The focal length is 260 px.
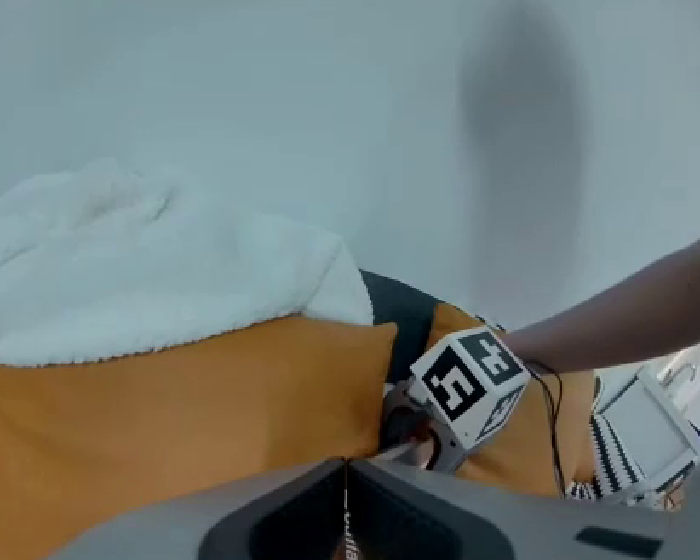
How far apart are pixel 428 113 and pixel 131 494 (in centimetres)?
53.2

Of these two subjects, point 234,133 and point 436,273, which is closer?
point 234,133

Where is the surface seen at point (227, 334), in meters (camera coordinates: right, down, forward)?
(-0.110, 0.046, 0.211)

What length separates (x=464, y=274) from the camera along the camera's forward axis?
45.7 cm

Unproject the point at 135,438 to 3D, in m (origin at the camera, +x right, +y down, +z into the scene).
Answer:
(-0.165, 0.113, 0.135)

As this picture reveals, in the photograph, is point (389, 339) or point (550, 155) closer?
point (389, 339)

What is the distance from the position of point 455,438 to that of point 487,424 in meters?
0.049

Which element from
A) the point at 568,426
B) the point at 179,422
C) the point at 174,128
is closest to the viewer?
the point at 179,422

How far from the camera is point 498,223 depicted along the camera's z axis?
16.65 inches

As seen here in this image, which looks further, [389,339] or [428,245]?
[428,245]

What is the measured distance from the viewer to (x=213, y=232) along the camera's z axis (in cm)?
26.2

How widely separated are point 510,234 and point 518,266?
7.5 cm

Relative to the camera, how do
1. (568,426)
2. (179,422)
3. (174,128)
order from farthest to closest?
(568,426) → (174,128) → (179,422)

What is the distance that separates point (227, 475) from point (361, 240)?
34.8 cm

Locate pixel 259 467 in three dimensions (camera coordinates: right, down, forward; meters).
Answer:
(-0.073, 0.149, 0.165)

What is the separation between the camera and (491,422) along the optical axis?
18.9 centimetres

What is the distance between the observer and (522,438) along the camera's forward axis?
0.332 metres

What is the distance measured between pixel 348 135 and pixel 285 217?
142 mm

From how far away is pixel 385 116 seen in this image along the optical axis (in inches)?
13.20

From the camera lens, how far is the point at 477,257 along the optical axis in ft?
1.462

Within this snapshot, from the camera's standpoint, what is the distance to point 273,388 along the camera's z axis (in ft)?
0.672

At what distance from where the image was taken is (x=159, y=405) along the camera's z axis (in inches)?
6.04

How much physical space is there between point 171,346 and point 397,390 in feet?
0.818
